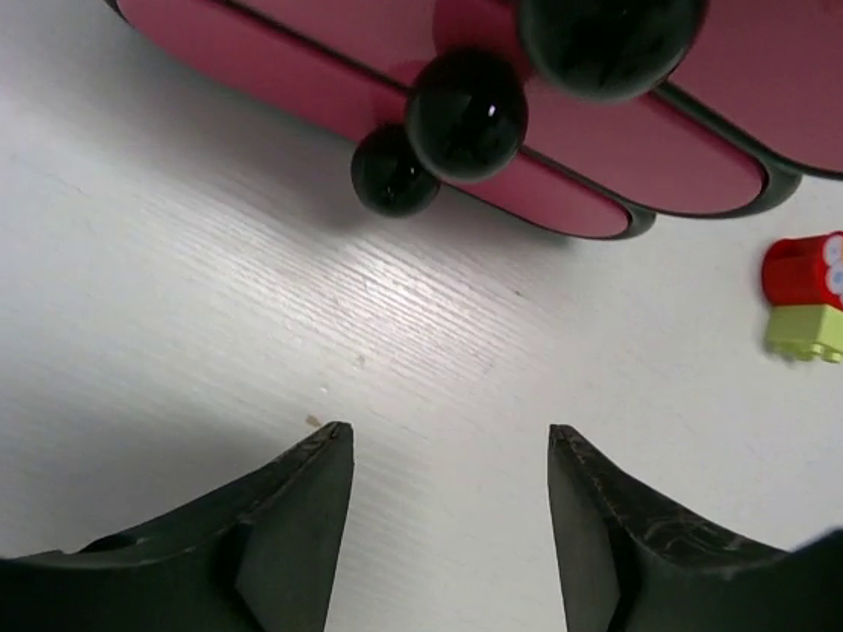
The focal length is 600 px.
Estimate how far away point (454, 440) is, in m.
0.253
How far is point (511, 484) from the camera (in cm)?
26.6
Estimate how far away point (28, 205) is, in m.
0.188
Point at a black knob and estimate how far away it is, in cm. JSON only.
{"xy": [599, 49], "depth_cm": 9.2}
